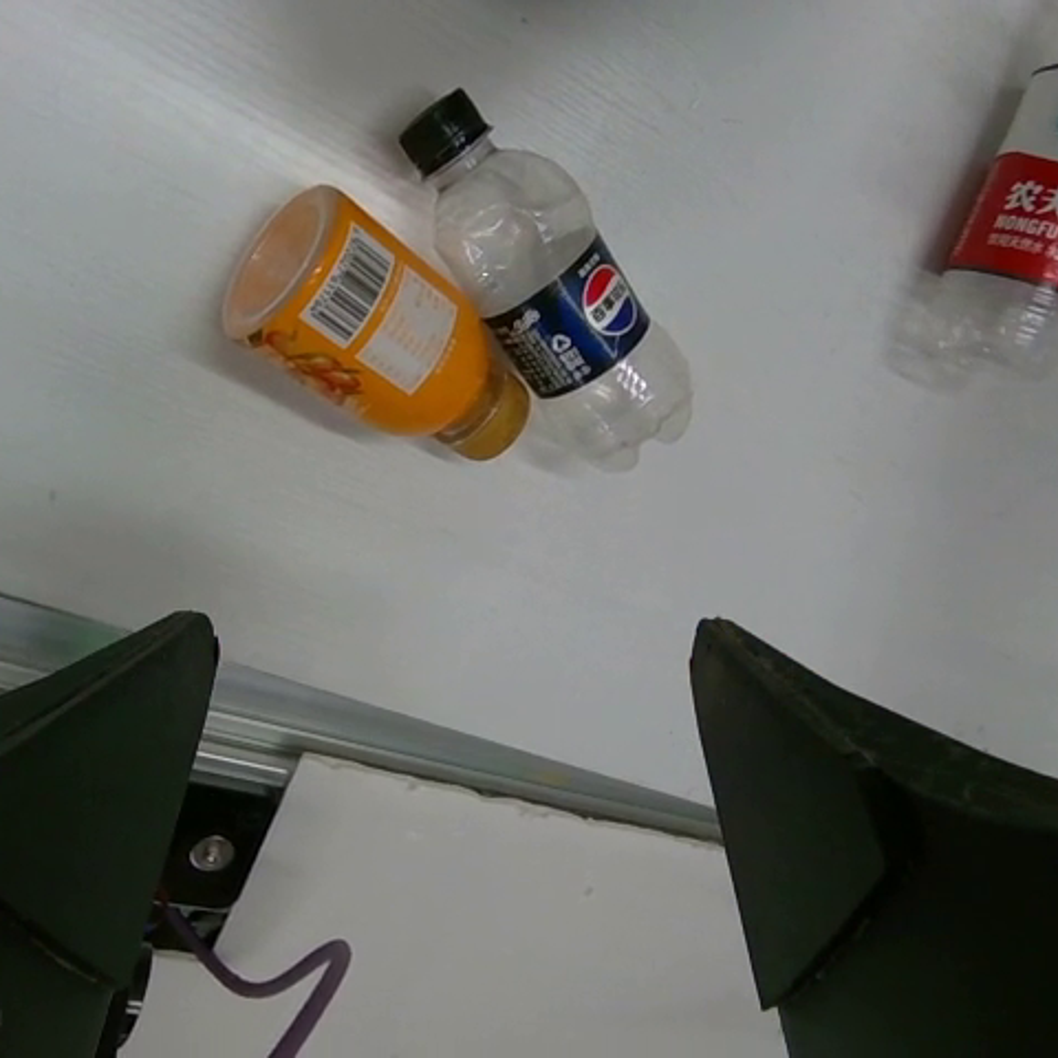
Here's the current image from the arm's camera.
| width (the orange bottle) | 57 mm. |
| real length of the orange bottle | 123 mm. |
